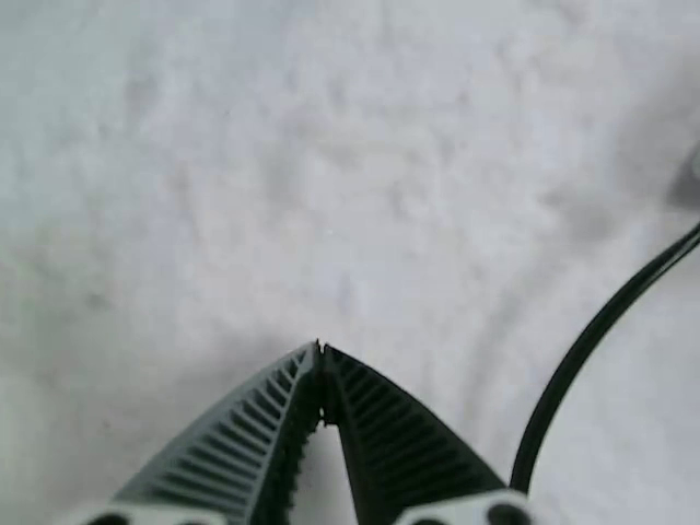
* **distance from camera to the spot at (135, 228):** 6 in.
* **the spot at (253, 329) depth:** 5 in.
* **deeper of the spot at (101, 100) and the spot at (422, 377):** The spot at (101, 100).
* **depth reading for the spot at (335, 275):** 5 in.
* **distance between the spot at (135, 228) and the spot at (563, 333):** 5 in.
* **distance from camera to the spot at (501, 48):** 5 in.
